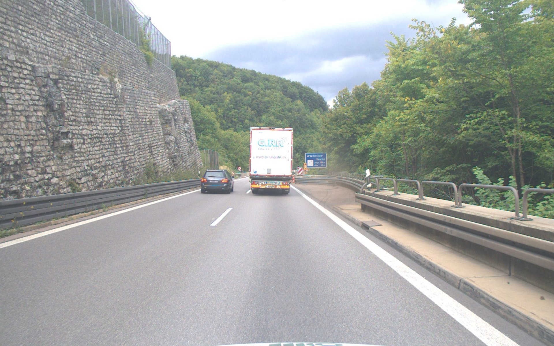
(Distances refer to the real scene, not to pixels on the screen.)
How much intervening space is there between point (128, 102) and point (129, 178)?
575cm

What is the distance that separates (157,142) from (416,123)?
17.1 metres

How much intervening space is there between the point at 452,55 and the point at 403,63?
6992 millimetres

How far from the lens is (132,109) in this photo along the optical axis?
26433mm

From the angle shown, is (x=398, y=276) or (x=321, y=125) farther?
(x=321, y=125)

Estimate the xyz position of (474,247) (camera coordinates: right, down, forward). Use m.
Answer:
(3.07, 1.17, 7.41)

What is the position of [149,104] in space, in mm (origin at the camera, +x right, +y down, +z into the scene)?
(-8726, -4140, 30671)

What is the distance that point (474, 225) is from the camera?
7.01 metres

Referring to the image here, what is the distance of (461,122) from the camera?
15338 mm

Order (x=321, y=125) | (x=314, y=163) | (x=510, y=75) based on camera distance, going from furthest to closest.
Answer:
(x=314, y=163) > (x=321, y=125) > (x=510, y=75)

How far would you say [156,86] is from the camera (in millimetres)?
38926

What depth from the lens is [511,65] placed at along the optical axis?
17.0 m

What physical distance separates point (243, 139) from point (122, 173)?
7.75m

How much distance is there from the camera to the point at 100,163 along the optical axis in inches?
739

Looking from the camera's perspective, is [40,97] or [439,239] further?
[40,97]

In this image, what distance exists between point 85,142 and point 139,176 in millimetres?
6211

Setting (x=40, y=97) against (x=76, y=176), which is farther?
(x=76, y=176)

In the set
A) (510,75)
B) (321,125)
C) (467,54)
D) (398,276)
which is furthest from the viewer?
(321,125)

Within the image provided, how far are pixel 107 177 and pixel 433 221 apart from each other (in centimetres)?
1448

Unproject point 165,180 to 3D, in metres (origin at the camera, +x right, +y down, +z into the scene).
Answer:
(-7.19, 0.59, 28.95)

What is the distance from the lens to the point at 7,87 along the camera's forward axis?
1279 cm

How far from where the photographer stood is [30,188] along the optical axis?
42.6 feet

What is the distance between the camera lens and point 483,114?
15.2 m
